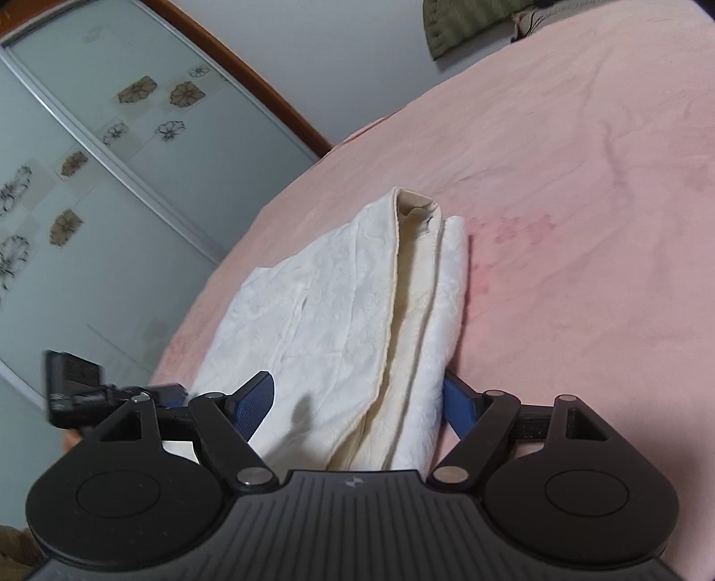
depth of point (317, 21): 104.6 centimeters
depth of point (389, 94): 126.8 centimeters
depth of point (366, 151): 52.8 centimeters
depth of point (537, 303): 13.5 centimeters
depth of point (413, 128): 43.9 centimeters
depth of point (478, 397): 9.8 centimeters
